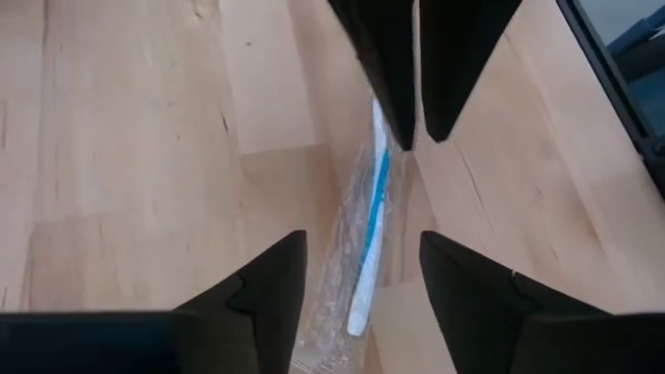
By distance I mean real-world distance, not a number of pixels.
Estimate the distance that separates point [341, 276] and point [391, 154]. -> 70 millimeters
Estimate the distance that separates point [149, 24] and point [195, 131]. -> 74 millimeters
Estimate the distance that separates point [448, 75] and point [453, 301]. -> 70 millimeters
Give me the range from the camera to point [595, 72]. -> 228 millimeters
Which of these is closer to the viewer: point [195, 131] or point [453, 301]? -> point [453, 301]
